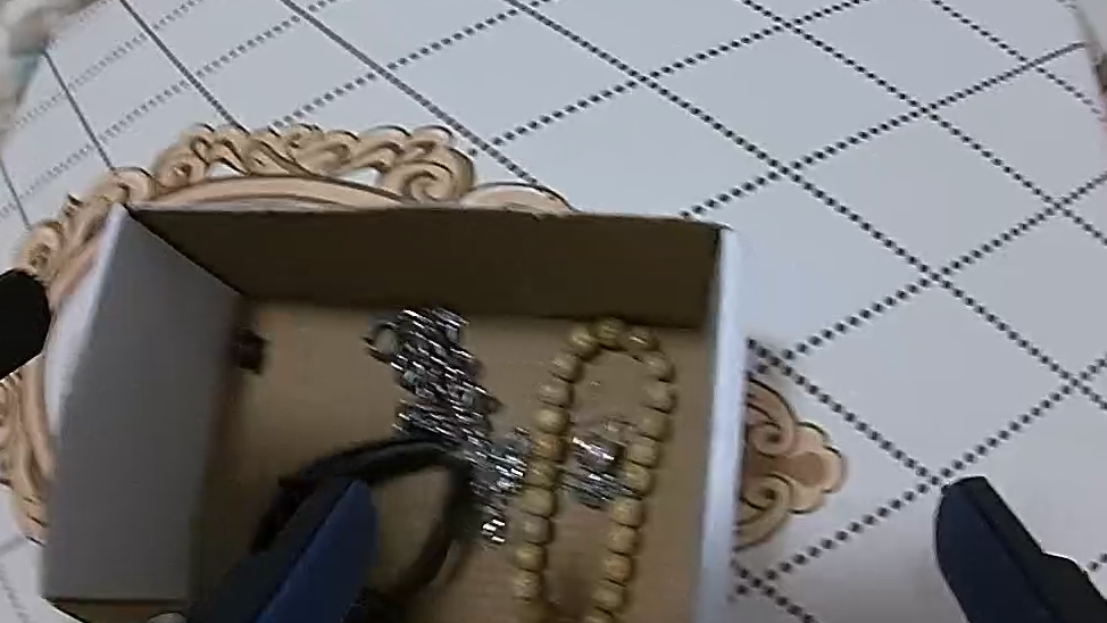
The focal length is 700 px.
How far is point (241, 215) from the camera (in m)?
0.164
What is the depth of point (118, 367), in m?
0.164
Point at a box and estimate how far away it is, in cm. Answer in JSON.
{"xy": [176, 443], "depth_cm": 19.0}
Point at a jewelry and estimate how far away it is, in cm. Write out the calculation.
Pixel: (617, 458)
Endpoints: (528, 462), (650, 490)
Size in the image = √((650 − 528)² + (490 − 462)²) = 125 px
Real size ≈ 3.7 cm
Distance from the camera = focal length × real size ÷ size in the image = 700 × 3.7 ÷ 125 = 20.7 cm
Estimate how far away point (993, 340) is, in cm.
21.7
